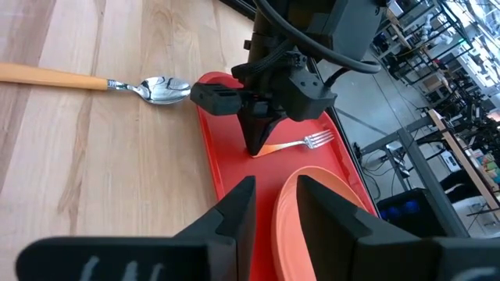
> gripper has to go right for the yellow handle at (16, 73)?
no
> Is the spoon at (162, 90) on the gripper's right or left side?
left
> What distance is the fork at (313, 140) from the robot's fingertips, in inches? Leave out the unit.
15.7
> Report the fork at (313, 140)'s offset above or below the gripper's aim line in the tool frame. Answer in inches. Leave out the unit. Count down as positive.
4.7
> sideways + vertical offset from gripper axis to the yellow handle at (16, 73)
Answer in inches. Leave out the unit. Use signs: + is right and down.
(-8.2, -1.3)
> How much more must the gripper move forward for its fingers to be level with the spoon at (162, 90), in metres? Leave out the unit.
0.206
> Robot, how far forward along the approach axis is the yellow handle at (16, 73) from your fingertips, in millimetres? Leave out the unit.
124
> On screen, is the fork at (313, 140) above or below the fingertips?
above
